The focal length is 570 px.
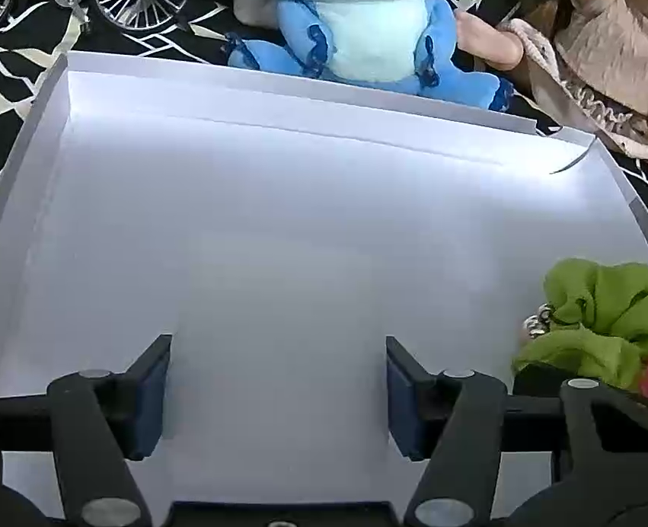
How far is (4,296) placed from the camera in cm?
16.8

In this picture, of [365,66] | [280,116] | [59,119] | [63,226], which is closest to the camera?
[63,226]

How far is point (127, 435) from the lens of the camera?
0.313 ft

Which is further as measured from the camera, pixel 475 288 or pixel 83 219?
pixel 475 288

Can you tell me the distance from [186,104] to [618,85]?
30.1 cm

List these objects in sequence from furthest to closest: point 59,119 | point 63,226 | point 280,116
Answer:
point 280,116 → point 59,119 → point 63,226

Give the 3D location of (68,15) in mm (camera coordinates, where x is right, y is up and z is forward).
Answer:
(-159, 153, 305)

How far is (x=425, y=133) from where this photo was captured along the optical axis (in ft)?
0.95

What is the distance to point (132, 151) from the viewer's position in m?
0.24

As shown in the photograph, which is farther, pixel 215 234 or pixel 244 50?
pixel 244 50

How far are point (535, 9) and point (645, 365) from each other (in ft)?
0.97

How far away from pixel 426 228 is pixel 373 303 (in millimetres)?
56

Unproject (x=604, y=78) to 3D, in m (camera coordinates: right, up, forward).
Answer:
(0.203, 0.127, 0.356)

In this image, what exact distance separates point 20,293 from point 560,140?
293 millimetres

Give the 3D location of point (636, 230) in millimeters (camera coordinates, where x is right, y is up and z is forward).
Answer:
(173, 15, 280)

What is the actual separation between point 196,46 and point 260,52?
0.207ft

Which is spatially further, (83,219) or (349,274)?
(349,274)

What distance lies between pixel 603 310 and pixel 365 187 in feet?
0.40

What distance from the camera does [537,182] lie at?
0.31 meters

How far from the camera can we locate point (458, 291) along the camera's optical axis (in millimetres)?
242

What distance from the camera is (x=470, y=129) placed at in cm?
29.4

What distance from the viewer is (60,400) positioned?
8.5cm

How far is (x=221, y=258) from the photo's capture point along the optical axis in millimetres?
217
